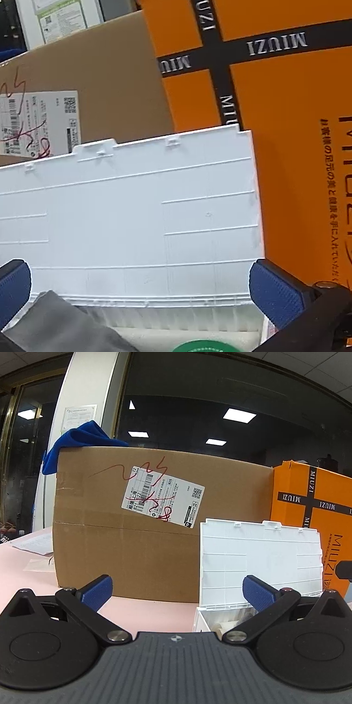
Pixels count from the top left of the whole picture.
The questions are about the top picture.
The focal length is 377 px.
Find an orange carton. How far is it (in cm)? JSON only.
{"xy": [326, 119], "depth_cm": 19.6}
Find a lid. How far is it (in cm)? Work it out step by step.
Location: (124, 220)
Edge pixels: (117, 143), (130, 307)
Apparent size = sqrt((130 - 117)^2 + (307 - 143)^2) = 165 px
Physical size: about 10.6 cm
Distance = focal length * physical size / apparent size = 377 * 10.6 / 165 = 24.2 cm
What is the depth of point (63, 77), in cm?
37.1
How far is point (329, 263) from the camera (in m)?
0.228
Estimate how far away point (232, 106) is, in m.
0.229
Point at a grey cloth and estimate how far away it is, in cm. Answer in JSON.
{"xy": [74, 336], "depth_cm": 22.2}
